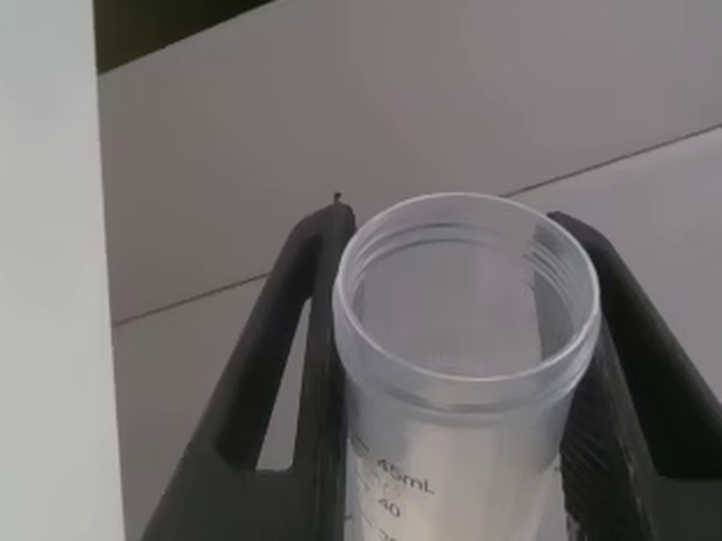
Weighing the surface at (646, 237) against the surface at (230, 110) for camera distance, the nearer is the surface at (646, 237).
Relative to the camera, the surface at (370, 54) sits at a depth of 114 cm.
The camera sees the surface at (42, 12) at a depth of 42 cm.
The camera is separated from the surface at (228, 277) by 121 cm.
